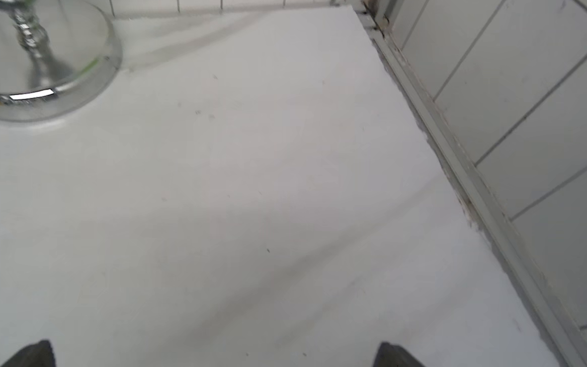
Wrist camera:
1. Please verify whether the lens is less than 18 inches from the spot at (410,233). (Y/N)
Y
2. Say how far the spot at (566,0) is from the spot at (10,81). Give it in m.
Approximately 0.443 meters.
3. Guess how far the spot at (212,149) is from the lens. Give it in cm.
Approximately 26.5 centimeters.
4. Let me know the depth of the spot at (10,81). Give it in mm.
I'd estimate 232 millimeters.
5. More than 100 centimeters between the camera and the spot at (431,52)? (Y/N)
N
